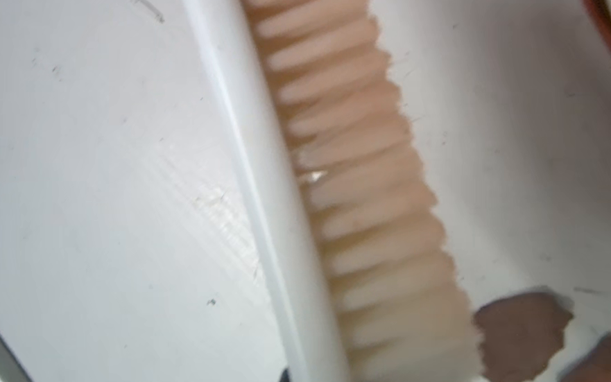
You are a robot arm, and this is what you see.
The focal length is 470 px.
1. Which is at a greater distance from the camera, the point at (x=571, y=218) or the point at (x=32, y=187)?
the point at (x=32, y=187)
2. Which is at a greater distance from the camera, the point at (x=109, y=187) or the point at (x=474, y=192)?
the point at (x=109, y=187)
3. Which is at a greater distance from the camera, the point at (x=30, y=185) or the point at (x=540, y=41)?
the point at (x=30, y=185)
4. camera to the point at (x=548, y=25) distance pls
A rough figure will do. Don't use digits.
sixteen centimetres
